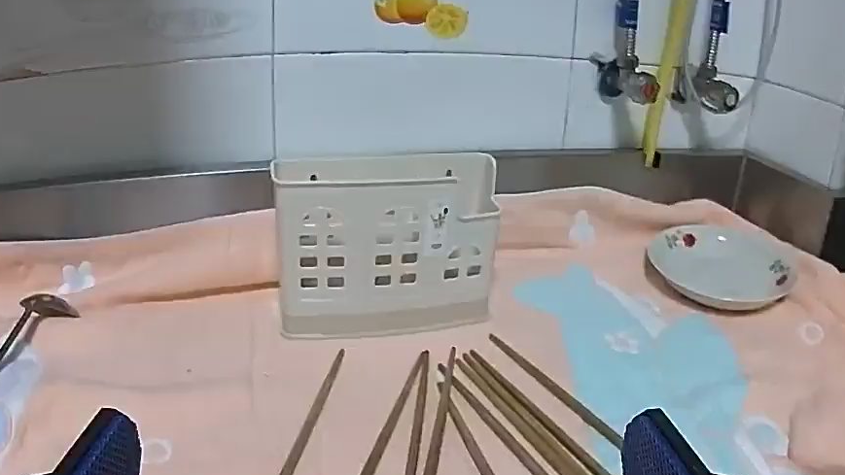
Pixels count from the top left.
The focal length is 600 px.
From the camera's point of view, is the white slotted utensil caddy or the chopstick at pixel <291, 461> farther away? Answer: The white slotted utensil caddy is farther.
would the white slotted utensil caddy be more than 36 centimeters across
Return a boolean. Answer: false
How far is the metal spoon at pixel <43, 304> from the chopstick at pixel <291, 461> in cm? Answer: About 27.8 centimeters.
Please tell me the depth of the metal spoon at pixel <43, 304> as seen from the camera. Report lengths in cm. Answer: Close to 47.5 centimeters.
